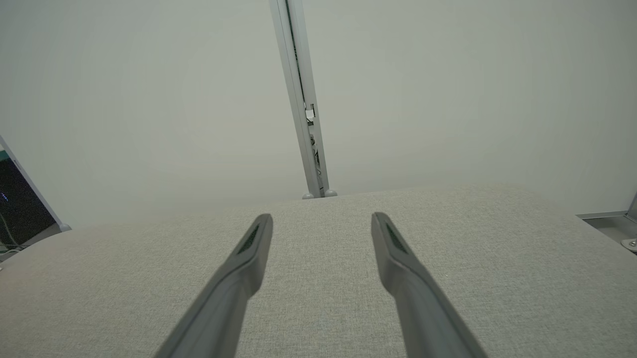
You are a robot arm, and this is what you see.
1. Calculate the distance from point (508, 233) to point (547, 127).
A. 550 mm
B. 363 mm
C. 240 mm
D. 158 mm
A
2. 1000 mm: is point (545, 141) farther than that from the camera?
A. No
B. Yes
A
3. What's the camera's distance to point (508, 233)?
A. 307 mm
B. 531 mm
A
4. what's the real distance point (255, 172) to point (433, 155)
A. 531 mm
B. 3436 mm
C. 990 mm
D. 1844 mm
A
5. Point (276, 23) and point (545, 141): distance?
A. 2164 mm
B. 774 mm
C. 1294 mm
D. 463 mm
B
